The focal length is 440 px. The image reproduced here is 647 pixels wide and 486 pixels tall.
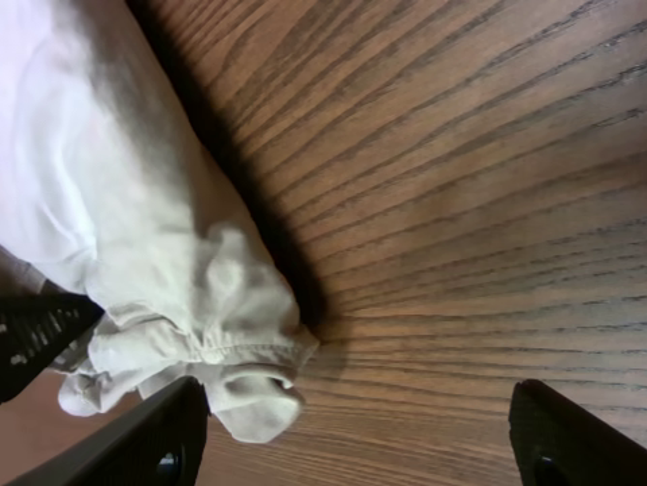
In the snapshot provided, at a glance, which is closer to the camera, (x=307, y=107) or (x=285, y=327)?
(x=307, y=107)

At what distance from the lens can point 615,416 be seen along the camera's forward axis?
13.6 centimetres

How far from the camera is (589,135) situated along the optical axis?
0.363ft

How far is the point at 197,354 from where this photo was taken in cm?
20.1

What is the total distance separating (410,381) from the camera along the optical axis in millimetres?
187

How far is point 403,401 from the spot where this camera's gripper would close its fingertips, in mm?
110

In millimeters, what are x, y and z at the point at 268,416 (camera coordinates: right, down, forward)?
(-25, 80, 204)

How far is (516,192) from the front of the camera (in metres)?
0.13

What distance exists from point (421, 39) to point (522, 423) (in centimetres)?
10.7

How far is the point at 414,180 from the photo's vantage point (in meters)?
0.15

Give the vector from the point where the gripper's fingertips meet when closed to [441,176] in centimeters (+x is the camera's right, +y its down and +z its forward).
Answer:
(3.2, -5.6, 4.7)

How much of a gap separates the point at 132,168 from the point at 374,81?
104 millimetres

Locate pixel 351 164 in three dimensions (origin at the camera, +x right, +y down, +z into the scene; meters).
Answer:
(0.011, -0.029, 0.161)

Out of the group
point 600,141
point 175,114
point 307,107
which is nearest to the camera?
point 600,141

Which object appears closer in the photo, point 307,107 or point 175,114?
point 307,107

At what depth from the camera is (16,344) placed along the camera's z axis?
10.69 inches

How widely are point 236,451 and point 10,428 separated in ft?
2.64

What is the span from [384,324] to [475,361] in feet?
0.13

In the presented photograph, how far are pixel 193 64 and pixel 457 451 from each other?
0.665ft

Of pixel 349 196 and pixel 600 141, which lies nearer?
pixel 600 141

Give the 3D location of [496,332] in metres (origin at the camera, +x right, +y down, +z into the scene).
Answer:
(0.062, 0.032, 0.151)

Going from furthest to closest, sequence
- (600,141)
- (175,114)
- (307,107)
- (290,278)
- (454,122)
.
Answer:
(290,278)
(175,114)
(307,107)
(454,122)
(600,141)

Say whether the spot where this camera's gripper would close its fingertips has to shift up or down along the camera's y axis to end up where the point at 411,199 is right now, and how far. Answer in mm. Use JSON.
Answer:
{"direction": "up", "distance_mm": 50}

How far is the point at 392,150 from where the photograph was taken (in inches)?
5.85

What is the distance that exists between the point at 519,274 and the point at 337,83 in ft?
0.29

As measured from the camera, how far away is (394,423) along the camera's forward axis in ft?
0.67

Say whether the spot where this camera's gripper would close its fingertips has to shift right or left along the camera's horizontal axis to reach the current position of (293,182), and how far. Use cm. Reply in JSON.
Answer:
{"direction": "left", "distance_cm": 1.9}
